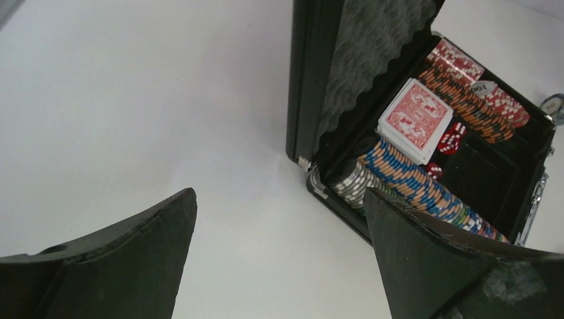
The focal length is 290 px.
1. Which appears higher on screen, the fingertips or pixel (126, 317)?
The fingertips are higher in the shot.
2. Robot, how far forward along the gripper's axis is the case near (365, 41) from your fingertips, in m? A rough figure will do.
Roughly 0.14 m ahead of the tips.
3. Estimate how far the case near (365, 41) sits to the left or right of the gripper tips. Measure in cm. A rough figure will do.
Maybe 7 cm right.
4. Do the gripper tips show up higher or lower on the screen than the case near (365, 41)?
The gripper tips are lower in the photo.
